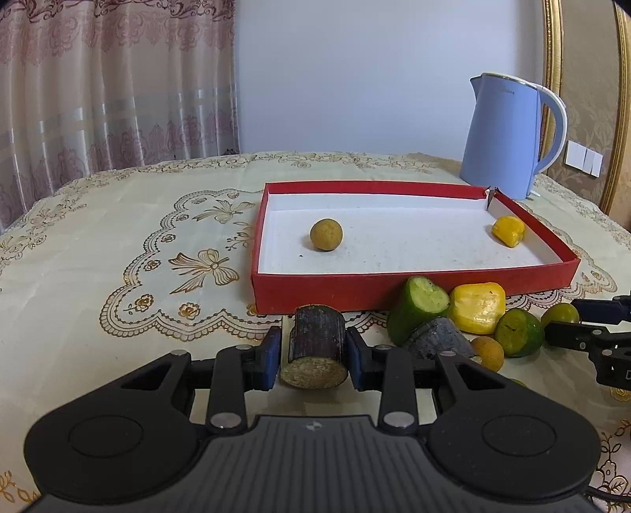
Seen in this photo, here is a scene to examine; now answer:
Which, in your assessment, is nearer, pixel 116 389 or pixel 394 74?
pixel 116 389

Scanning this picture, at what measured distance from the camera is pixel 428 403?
0.137 m

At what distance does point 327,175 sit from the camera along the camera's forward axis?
0.467 metres

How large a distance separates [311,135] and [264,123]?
0.725 feet

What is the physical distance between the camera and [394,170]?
0.520 metres

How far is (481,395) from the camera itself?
0.064 meters

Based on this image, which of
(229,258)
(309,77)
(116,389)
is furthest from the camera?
(309,77)

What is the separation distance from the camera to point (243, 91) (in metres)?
1.134

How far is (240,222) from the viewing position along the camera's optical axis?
0.322 metres

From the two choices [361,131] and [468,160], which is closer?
[468,160]

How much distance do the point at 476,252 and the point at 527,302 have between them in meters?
0.083

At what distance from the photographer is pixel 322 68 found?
101.4cm

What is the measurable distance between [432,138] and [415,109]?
0.461ft

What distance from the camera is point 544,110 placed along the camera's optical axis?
2.139 ft

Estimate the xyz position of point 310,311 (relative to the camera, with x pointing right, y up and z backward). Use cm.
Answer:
(-0.2, -2.4, -14.2)

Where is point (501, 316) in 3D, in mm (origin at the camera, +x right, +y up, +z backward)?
(136, -39, -182)

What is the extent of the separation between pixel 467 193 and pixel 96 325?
17.71 inches

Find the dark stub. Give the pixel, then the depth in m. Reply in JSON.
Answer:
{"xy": [315, 343], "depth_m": 0.128}
